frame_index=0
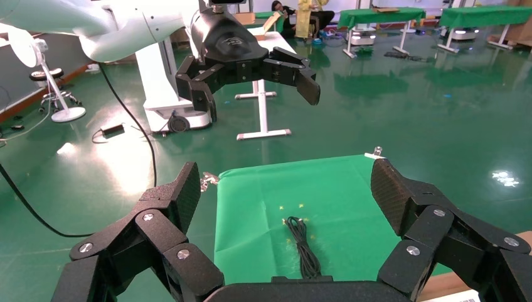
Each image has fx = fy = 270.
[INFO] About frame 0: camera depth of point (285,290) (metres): 0.067
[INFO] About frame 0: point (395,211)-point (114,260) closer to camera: point (114,260)
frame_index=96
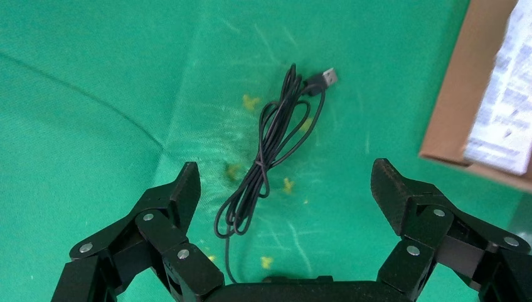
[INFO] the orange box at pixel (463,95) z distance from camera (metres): 0.254
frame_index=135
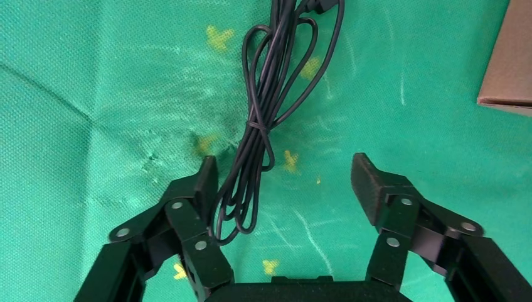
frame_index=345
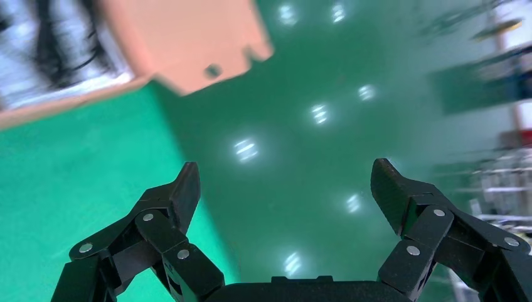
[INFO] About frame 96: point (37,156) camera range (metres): 0.185
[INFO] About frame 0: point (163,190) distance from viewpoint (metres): 0.119
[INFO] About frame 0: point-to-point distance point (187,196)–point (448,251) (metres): 0.108
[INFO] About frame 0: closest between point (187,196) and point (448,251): point (448,251)
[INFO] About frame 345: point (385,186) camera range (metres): 0.132
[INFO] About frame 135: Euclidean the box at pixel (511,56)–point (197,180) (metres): 0.209
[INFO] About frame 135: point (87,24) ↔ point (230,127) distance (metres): 0.080
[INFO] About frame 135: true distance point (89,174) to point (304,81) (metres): 0.125
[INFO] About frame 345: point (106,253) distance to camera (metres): 0.085
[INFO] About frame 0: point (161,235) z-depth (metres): 0.092
